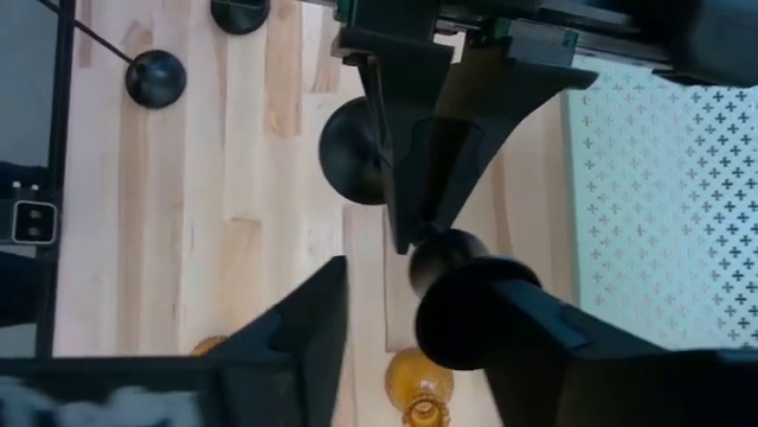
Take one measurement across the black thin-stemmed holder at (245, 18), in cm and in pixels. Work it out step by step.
Actual span ~ 6.3 cm
Edges: (212, 17), (267, 17)
Apparent span = 267 - 212 = 55 px
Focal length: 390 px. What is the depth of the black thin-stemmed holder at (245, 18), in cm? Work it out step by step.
Depth = focal length * actual span / apparent span = 390 * 6.3 / 55 = 44.7 cm
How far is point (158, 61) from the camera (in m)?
0.429
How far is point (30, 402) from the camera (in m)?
0.034
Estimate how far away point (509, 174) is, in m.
0.416
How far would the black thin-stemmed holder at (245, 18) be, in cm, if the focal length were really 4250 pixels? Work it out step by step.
Depth = focal length * actual span / apparent span = 4250 * 6.3 / 55 = 486.8 cm
